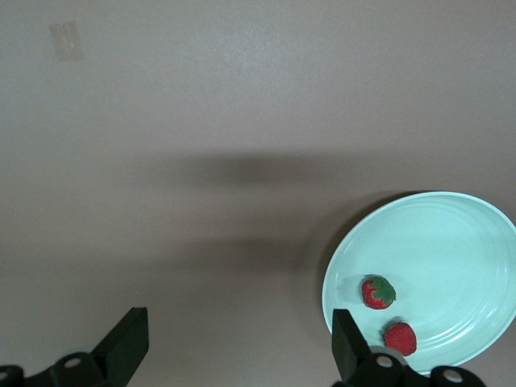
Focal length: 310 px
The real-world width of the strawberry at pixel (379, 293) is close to 31 millimetres.
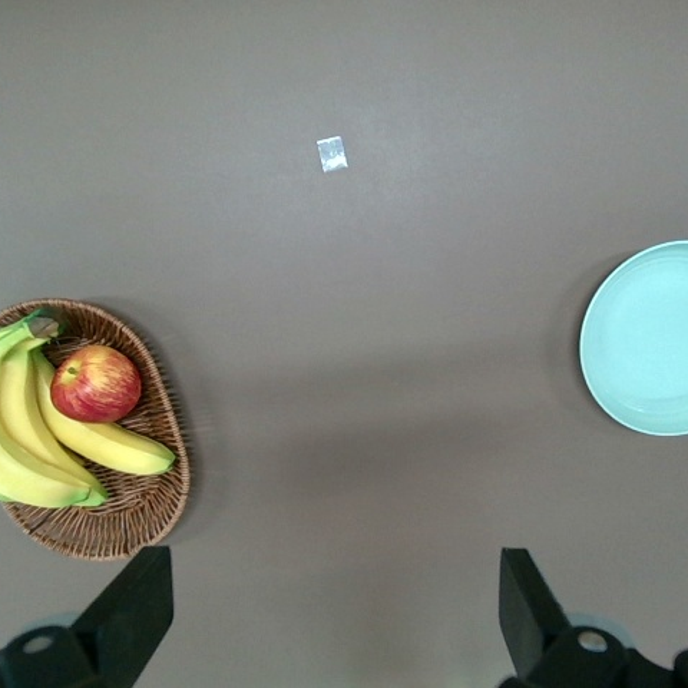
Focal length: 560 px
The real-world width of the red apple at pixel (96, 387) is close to 73 millimetres.
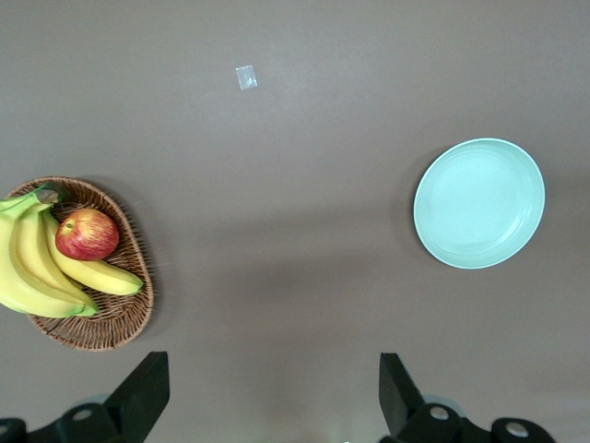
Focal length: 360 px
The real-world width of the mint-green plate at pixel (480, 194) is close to 193 millimetres.
